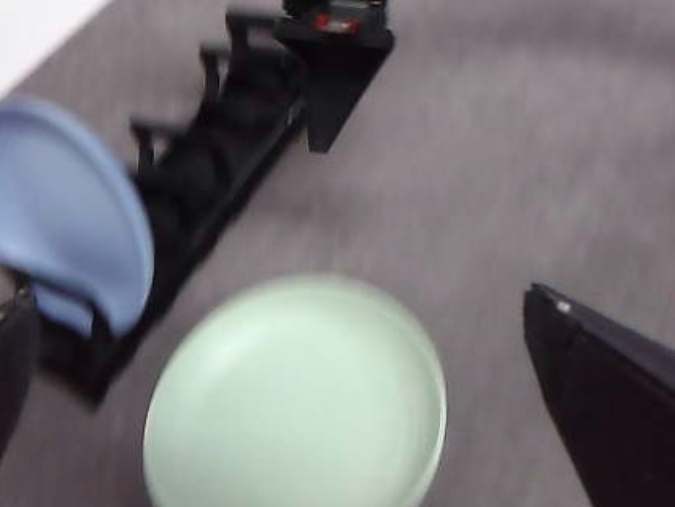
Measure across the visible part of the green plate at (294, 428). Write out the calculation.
True size ≈ 20.0 cm
Edge pixels: (150, 411), (445, 411)
Size in the image = 445 - 150 = 295 px
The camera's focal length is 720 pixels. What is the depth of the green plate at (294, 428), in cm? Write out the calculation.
Depth = focal length * true size / size in the image = 720 * 20.0 / 295 = 48.8 cm
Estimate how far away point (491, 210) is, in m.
0.567
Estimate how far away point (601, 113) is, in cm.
60.7
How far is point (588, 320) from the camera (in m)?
0.115
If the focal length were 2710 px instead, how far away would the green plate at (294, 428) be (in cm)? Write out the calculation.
Depth = focal length * true size / size in the image = 2710 * 20.0 / 295 = 183.7 cm
